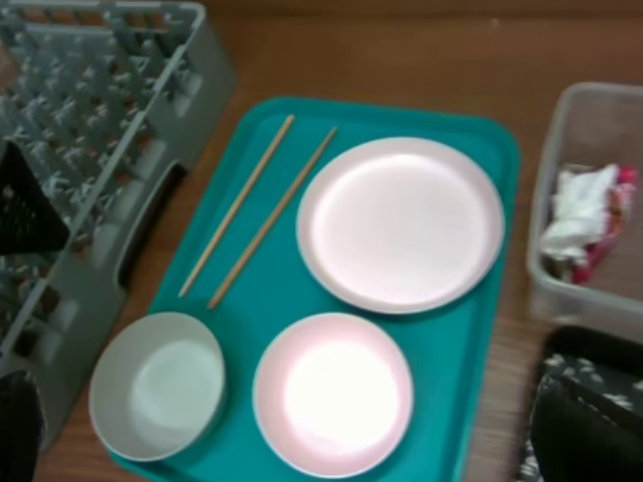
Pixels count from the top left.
Let's figure out how wide the white plate at (400,220) is. Tell me briefly.
roughly 18.8 cm
Say which is nearer to the lens: the white plate at (400,220) or the dish at (332,378). Answer in a sentence.
The dish is in front.
